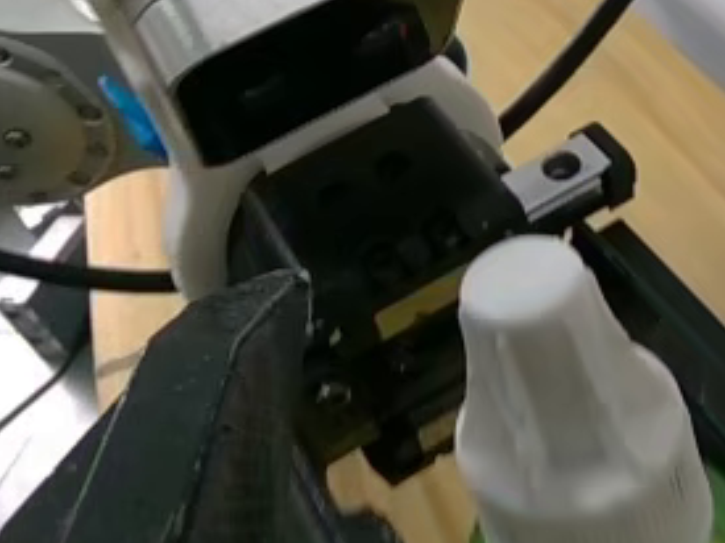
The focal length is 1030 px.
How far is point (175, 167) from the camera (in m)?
0.161
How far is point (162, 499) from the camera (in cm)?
6.6
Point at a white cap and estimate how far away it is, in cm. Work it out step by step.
Position in the image: (576, 444)
Endpoints: (459, 467), (675, 390)
Apparent size = sqrt((675 - 459)^2 + (467 - 390)^2) = 229 px
Physical size: about 2.3 cm
Depth = focal length * physical size / apparent size = 1030 * 2.3 / 229 = 10.3 cm
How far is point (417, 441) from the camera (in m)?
0.158
